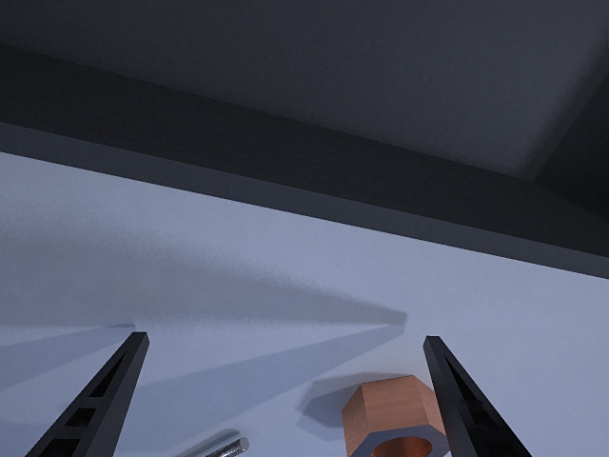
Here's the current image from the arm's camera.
Q: Tell me how far into the scene the nut located at (394, 418) sits, measured from the camera.
A: ~0.12m
Q: Range to pixel (589, 279)?
A: ~0.11m
Q: Guess how far pixel (329, 388) is from the lens.
A: ~0.13m
Q: does pixel (581, 327) sit closer to the lens than pixel (341, 242) does
A: no
Q: Judging from the image, how far is pixel (491, 376) from the nut located at (394, 418)?
A: ~0.04m
Q: Of pixel (491, 376) and pixel (275, 327), which sits deeper in the scene?
A: pixel (491, 376)
